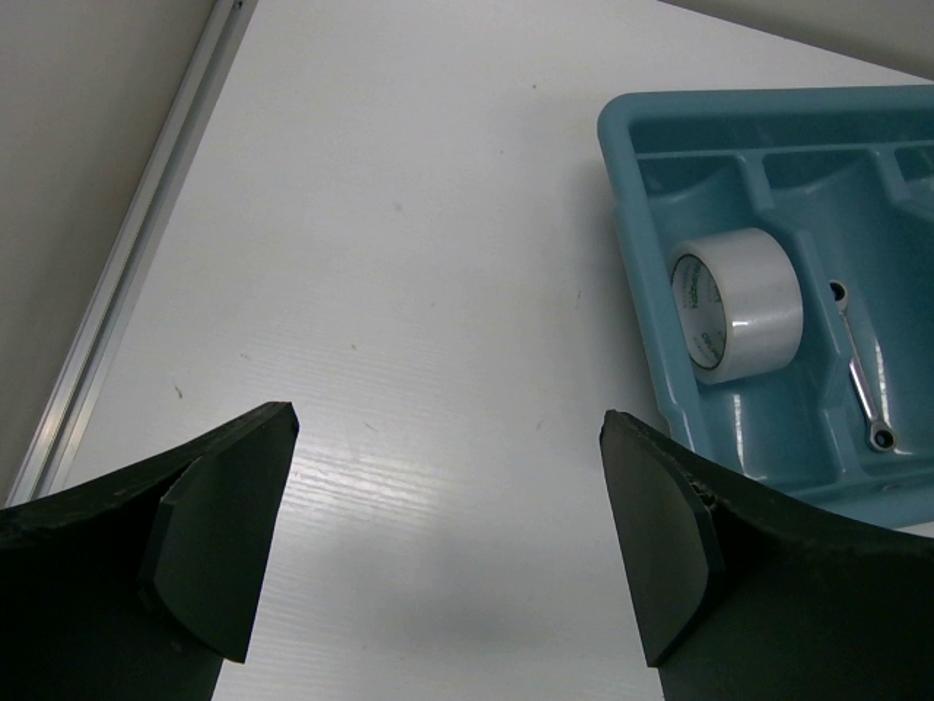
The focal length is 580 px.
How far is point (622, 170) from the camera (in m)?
0.369
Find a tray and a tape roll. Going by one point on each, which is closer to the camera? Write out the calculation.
Tray: at (825, 168), depth ≈ 46.8 cm
Tape roll: at (734, 281), depth ≈ 34.7 cm
Comparison: 34.7 < 46.8
Closer: tape roll
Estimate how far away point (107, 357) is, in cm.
37.6
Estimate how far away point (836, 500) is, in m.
0.333
